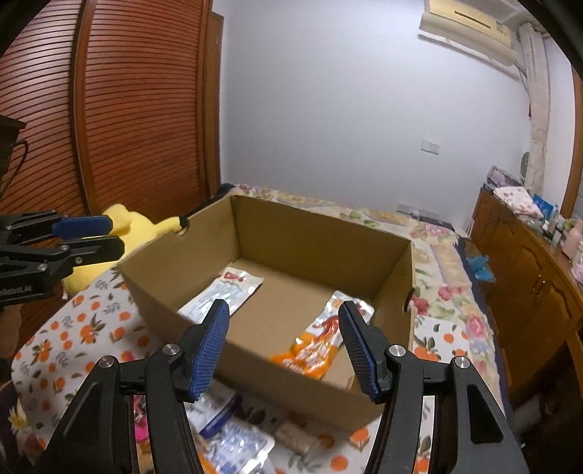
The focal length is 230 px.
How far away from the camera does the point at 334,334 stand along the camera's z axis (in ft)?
0.94

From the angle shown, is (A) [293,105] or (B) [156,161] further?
(A) [293,105]

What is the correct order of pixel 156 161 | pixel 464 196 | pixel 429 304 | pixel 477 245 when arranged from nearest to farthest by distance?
pixel 429 304 < pixel 156 161 < pixel 477 245 < pixel 464 196

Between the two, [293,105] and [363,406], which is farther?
[293,105]

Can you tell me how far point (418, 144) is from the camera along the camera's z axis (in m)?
1.60

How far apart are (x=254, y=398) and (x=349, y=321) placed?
0.20m

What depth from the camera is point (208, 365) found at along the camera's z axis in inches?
3.06

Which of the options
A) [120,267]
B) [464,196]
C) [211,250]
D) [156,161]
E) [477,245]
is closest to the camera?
[120,267]

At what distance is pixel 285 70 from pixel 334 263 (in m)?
1.93

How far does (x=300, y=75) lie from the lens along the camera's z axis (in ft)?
5.29

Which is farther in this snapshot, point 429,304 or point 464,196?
point 464,196

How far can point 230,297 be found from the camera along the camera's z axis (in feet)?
1.07

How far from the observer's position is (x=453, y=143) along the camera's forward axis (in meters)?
1.48

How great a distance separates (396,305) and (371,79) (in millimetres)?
1883

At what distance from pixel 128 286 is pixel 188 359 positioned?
0.21 metres

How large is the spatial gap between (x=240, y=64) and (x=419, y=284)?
218.4cm

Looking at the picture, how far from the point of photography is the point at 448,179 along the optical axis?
1641mm

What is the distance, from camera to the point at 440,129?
4.823 ft

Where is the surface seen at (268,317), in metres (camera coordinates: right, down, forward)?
(-0.033, 0.115, 0.319)

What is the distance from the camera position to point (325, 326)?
299mm

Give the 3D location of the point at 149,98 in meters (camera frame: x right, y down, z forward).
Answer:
(-0.582, -0.582, 0.716)

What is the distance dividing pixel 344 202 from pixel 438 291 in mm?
1415

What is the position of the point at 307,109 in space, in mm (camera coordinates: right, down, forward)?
(142, -1066, 1756)
